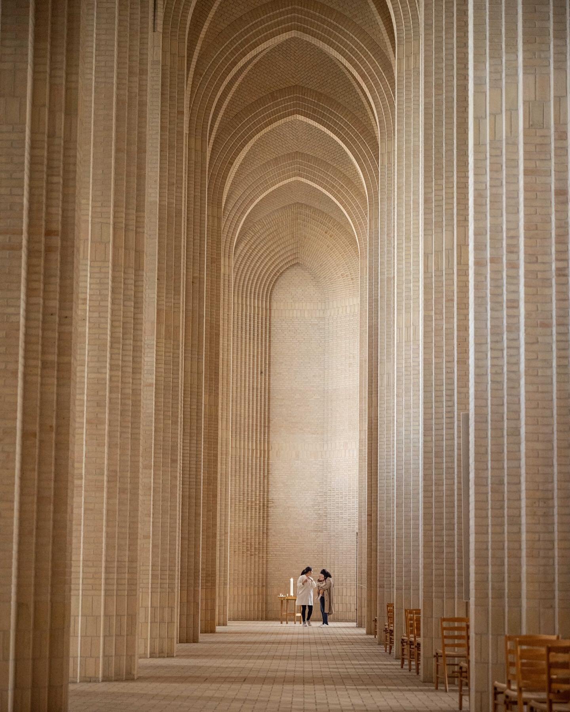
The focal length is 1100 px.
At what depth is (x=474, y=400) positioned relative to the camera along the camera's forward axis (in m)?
10.0

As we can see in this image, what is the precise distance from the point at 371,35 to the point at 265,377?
14456 millimetres

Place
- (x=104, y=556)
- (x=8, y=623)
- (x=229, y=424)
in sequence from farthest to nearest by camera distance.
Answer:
(x=229, y=424)
(x=104, y=556)
(x=8, y=623)

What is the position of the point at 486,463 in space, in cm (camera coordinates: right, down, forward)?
(181, 97, 989)

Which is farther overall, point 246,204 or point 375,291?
point 246,204

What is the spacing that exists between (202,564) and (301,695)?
13.8 meters

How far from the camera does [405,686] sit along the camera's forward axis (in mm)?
13461

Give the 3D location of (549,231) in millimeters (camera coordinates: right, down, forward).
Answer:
(2356, -1108, 9805)

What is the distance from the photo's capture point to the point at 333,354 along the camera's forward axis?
1469 inches

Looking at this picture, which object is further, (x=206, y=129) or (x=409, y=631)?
(x=206, y=129)

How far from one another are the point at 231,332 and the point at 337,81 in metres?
9.50

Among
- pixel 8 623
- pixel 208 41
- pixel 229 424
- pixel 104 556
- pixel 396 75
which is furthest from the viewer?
pixel 229 424

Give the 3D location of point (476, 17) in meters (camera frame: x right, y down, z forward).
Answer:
(1.87, -3.30, 10.73)

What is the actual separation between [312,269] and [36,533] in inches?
1110

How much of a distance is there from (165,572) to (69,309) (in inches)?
374

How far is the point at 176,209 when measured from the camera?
20250 mm

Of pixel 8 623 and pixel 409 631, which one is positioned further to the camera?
pixel 409 631

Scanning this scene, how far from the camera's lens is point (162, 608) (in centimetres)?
1859

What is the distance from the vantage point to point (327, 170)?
32.2m

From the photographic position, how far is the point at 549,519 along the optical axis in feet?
30.9

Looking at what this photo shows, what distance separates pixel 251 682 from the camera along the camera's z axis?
13.6 meters

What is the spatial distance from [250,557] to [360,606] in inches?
216

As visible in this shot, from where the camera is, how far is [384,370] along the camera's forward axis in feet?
74.3
